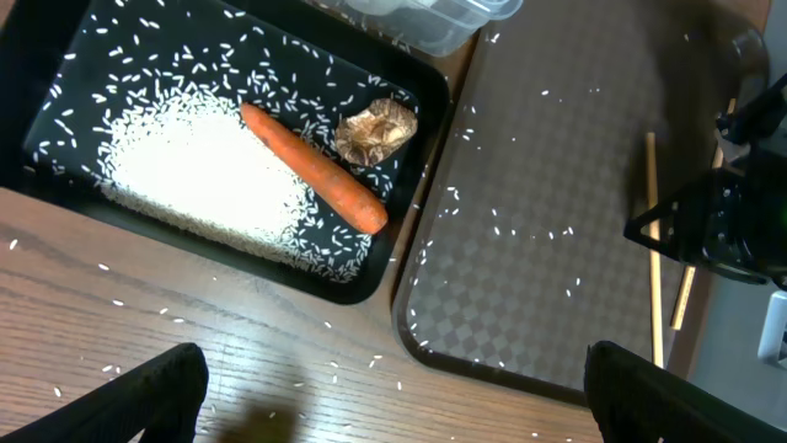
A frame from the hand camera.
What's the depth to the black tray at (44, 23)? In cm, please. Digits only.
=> 25.8
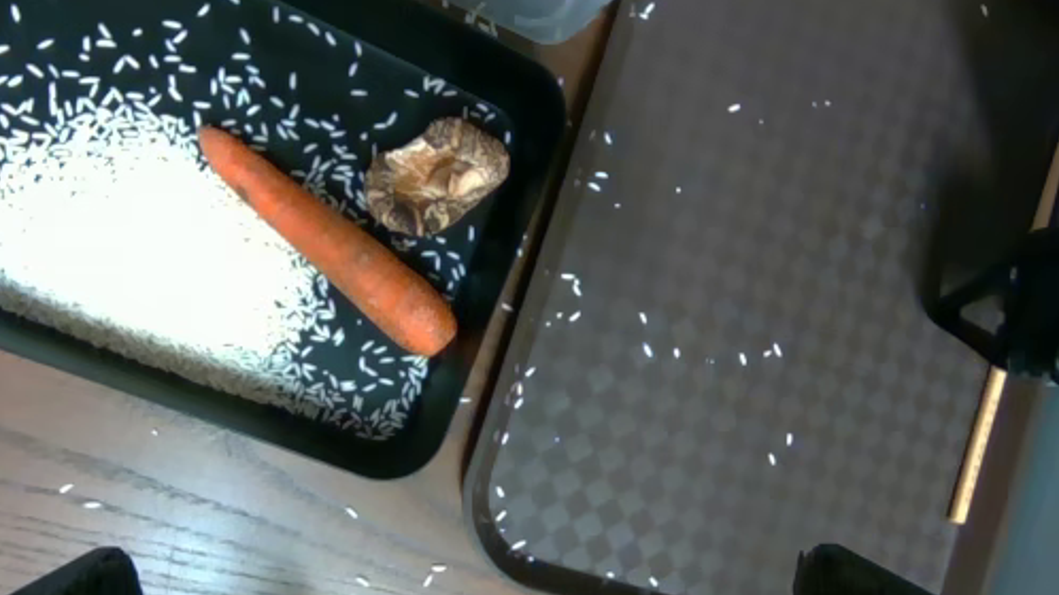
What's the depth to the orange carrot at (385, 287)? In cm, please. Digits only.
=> 28.9
